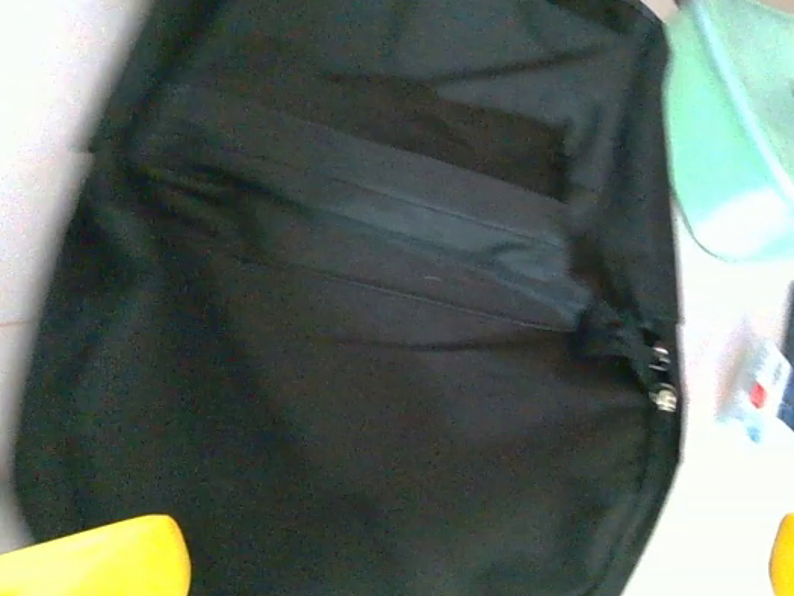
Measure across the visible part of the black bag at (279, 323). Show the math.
True size ≈ 30.5 cm
Endpoints: (43, 323), (675, 323)
Apparent size = 675 - 43 = 632 px
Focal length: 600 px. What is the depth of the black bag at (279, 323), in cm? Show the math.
Distance = focal length * true size / apparent size = 600 * 30.5 / 632 = 29.0 cm
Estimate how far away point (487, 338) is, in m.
0.306
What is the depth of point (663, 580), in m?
0.368
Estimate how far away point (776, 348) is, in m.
0.507
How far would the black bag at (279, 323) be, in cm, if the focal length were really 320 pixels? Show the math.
Distance = focal length * true size / apparent size = 320 * 30.5 / 632 = 15.4 cm
